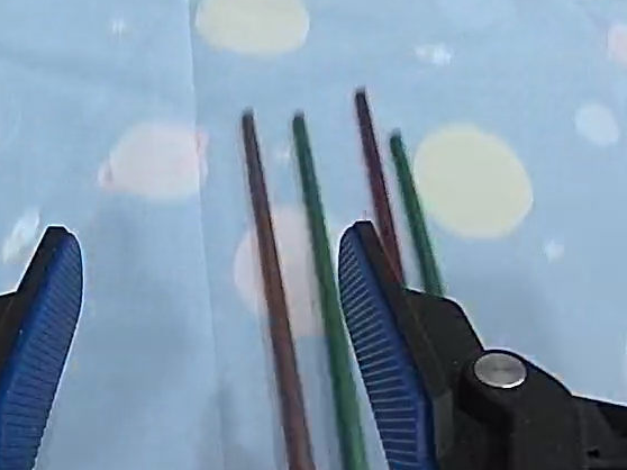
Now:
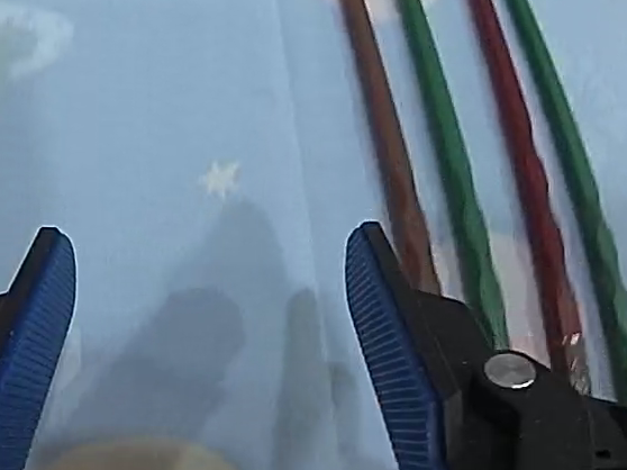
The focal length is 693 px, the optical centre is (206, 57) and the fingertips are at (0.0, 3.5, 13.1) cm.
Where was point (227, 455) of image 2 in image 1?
out of view
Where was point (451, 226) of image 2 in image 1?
out of view
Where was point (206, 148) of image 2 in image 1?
[140, 463]
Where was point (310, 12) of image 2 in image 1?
[241, 333]
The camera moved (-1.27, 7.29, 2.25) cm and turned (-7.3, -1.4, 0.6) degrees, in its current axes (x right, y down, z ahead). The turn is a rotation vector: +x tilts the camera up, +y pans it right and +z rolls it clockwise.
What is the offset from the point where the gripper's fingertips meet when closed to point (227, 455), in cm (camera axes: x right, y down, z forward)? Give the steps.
Match in image 1: out of view, so can't triangulate
Depth ≈ 12.5 cm
Right of the camera ≈ 0.4 cm
Down from the camera ≈ 8.2 cm
From the fingertips = (right, down, depth) - fingertips = (0.4, 8.2, 12.5) - (0.0, 3.5, 13.1) = (0.4, 4.7, -0.6) cm
Would closing now pinch that exact spot? no
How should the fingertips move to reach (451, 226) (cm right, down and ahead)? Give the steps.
Match in image 1: out of view, so can't triangulate
Depth ≈ 15.9 cm
Right of the camera ≈ 6.0 cm
Down from the camera ≈ 4.1 cm
From the fingertips = (right, down, depth) - fingertips = (6.0, 4.1, 15.9) - (0.0, 3.5, 13.1) = (6.0, 0.6, 2.8) cm
Would closing now pinch that exact spot? no
